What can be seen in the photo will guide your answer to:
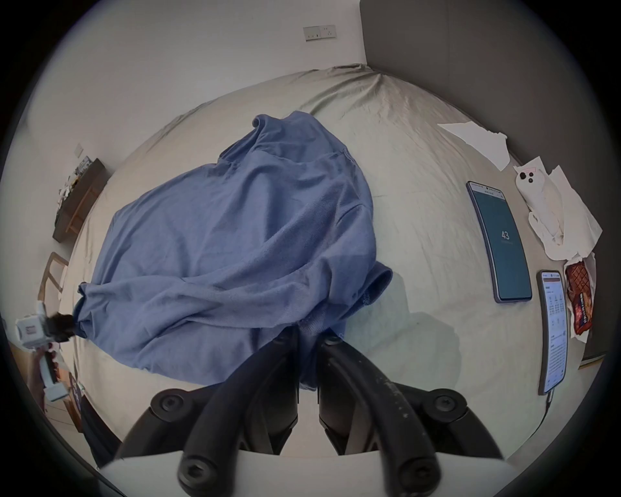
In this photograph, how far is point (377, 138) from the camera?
252mm

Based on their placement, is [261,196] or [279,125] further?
[279,125]

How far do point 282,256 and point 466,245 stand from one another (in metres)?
0.19

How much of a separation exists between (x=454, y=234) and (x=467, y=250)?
0.073ft

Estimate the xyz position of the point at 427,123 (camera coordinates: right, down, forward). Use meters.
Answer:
(0.240, -0.259, 0.269)

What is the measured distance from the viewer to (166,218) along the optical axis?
25.4 centimetres

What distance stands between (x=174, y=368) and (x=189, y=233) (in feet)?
0.58

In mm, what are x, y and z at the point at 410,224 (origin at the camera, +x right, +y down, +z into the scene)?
(104, -25, 171)

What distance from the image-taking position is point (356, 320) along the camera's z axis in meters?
0.14

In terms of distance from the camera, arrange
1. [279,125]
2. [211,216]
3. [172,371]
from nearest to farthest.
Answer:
[172,371] < [211,216] < [279,125]

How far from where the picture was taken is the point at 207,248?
7.76 inches

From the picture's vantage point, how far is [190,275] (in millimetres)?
183

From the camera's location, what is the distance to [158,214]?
0.27 meters

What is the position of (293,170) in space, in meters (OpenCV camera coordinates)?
(-0.023, -0.105, 0.230)

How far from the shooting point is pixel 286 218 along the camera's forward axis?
0.20 metres

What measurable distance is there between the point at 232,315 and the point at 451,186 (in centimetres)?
29.0

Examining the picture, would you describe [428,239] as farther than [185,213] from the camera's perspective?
No

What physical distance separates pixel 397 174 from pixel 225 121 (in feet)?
1.77

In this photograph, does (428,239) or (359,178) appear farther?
(359,178)

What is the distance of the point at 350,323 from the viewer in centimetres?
14.1

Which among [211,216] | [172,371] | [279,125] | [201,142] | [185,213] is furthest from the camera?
[201,142]

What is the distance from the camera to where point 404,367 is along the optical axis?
0.12 meters

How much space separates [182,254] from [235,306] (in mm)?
132
